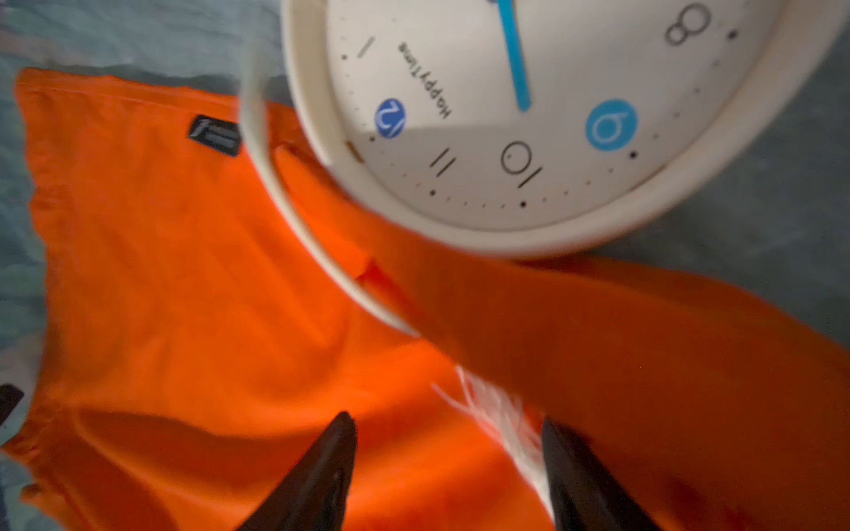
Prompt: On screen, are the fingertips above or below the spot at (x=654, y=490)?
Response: Above

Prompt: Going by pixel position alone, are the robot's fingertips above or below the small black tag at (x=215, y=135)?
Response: Below

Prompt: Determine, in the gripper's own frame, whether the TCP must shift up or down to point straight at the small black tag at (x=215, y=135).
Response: up

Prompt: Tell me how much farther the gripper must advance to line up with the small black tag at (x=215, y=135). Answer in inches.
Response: 3.9

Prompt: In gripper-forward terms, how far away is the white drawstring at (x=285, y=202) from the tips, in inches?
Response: 2.1

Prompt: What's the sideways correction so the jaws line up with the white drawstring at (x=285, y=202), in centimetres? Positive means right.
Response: -6.2

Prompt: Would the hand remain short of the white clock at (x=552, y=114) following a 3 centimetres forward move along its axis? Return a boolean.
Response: False

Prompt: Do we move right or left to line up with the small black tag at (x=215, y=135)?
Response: left

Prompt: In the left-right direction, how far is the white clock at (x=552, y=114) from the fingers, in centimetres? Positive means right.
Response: 2.8

